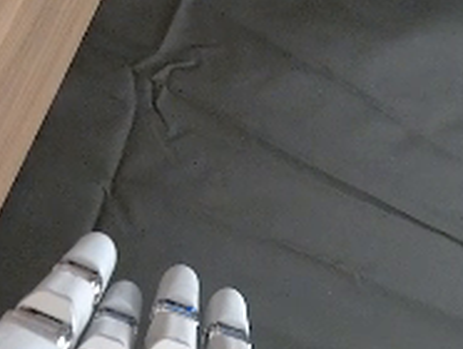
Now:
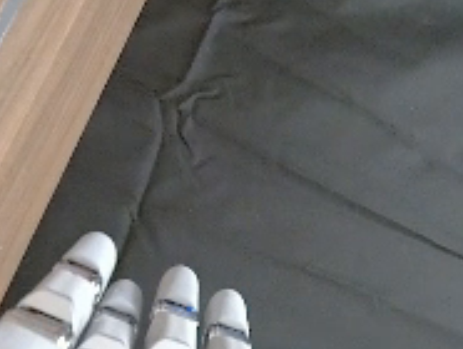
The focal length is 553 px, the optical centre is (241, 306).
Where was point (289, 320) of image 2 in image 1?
[271, 299]
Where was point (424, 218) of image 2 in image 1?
[407, 194]
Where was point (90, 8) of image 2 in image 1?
out of view
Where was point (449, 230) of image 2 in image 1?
[432, 206]
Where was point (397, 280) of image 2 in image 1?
[379, 257]
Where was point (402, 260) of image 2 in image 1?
[384, 237]
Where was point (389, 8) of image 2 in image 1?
out of view
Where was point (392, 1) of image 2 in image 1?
out of view
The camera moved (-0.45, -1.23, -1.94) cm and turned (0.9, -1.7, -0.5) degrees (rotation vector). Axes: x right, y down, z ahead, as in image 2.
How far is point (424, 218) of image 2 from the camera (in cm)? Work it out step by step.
In image 1: (407, 194)
Lens distortion: small, but non-square pixels can throw off triangulation
Depth ≈ 66.5 cm
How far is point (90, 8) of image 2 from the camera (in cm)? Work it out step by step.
In image 1: out of view, so can't triangulate
Depth ≈ 44.6 cm
